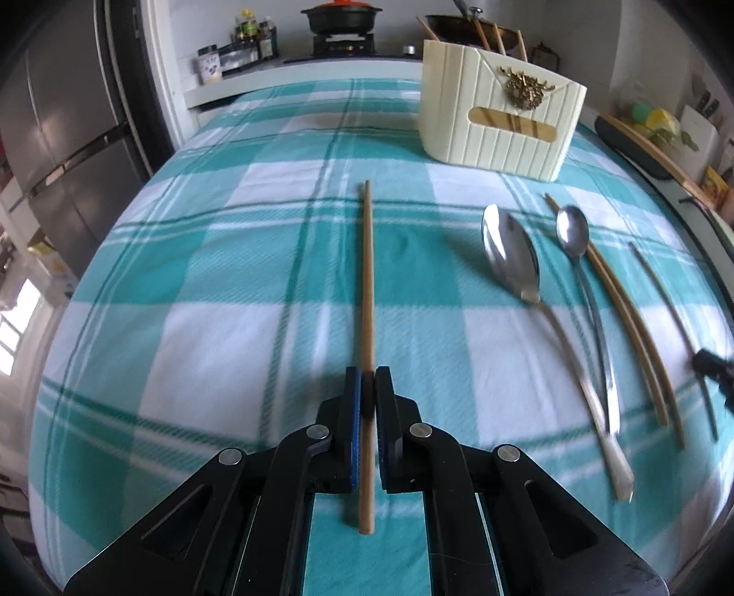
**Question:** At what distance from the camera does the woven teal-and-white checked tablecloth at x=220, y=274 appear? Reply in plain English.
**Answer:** The woven teal-and-white checked tablecloth at x=220, y=274 appears at a camera distance of 16.7 cm.

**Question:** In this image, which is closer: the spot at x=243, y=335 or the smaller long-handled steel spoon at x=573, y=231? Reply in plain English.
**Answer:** Between the spot at x=243, y=335 and the smaller long-handled steel spoon at x=573, y=231, the lens is nearest to the spot at x=243, y=335.

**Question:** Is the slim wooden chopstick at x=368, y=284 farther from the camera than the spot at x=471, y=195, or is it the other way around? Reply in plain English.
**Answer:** Looking at the slim wooden chopstick at x=368, y=284 and the spot at x=471, y=195, the one further back is the spot at x=471, y=195.

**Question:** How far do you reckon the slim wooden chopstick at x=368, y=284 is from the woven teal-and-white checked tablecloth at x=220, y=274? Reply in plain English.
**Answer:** distance from the slim wooden chopstick at x=368, y=284 to the woven teal-and-white checked tablecloth at x=220, y=274 is roughly 9.7 cm

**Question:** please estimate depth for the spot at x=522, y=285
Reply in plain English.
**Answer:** The range from the camera to the spot at x=522, y=285 is 15.5 cm.

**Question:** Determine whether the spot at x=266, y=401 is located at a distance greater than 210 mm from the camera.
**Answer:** No

